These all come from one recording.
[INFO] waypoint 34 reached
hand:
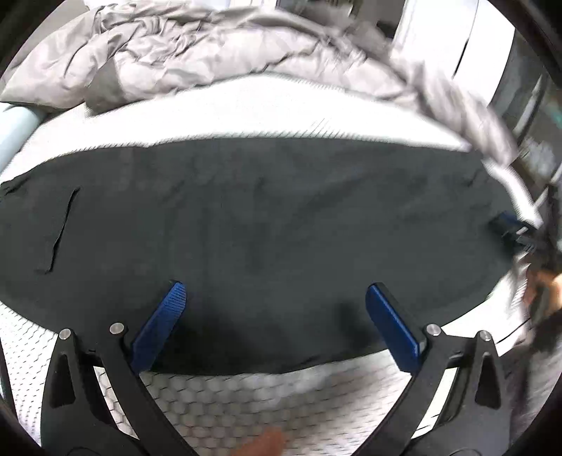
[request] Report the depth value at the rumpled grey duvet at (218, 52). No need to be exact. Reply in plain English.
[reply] That's 436 millimeters.
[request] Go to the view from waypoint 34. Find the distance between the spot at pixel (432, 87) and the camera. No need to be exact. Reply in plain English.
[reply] Close to 471 millimeters.
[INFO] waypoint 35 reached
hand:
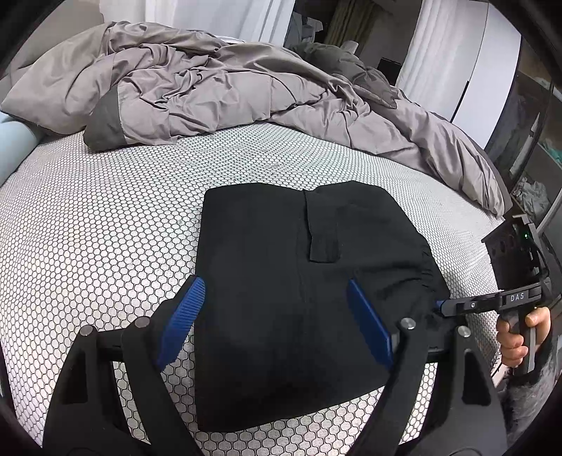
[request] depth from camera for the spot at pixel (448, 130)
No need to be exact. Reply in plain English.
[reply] The depth is 543 millimeters.
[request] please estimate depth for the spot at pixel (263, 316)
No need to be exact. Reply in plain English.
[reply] Around 165 millimeters.
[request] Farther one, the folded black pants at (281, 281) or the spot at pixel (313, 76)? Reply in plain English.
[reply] The spot at pixel (313, 76) is farther.
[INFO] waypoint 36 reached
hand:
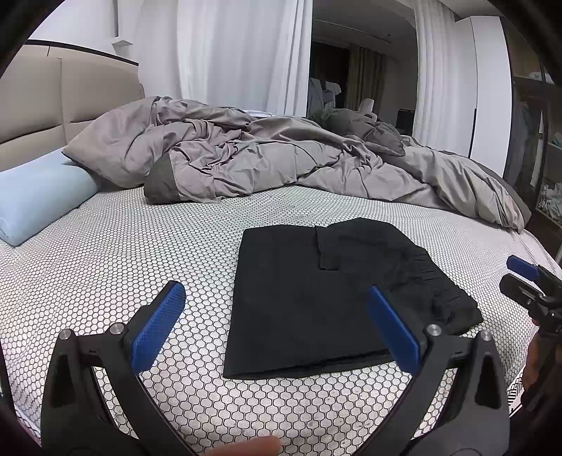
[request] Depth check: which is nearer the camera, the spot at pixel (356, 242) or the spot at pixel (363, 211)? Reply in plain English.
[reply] the spot at pixel (356, 242)
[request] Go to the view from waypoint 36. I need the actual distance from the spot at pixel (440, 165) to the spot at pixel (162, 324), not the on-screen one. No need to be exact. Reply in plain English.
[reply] Around 916 millimeters.
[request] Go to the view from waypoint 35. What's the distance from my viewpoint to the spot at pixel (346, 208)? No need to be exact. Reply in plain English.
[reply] 286 millimeters.
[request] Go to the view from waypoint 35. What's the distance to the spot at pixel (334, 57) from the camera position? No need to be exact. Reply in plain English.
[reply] About 628 millimeters from the camera.
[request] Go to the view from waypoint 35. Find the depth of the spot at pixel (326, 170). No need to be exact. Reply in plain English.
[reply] Looks like 457 millimeters.
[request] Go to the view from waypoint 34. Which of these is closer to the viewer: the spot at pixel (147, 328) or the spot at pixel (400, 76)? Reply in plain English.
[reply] It looks like the spot at pixel (147, 328) is nearer.
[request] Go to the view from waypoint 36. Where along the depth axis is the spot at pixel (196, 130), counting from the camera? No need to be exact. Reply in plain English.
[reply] About 697 millimeters.
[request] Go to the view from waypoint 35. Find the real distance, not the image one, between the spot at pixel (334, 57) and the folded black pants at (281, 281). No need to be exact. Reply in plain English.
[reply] Just about 836 millimeters.
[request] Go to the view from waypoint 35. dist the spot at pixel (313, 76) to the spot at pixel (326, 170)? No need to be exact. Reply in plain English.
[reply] Around 378 millimeters, point to point.
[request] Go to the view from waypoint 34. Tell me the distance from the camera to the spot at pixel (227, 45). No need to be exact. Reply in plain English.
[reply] It's roughly 439 millimeters from the lens.
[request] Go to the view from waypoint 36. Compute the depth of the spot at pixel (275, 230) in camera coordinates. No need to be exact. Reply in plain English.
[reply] Maybe 367 millimeters.
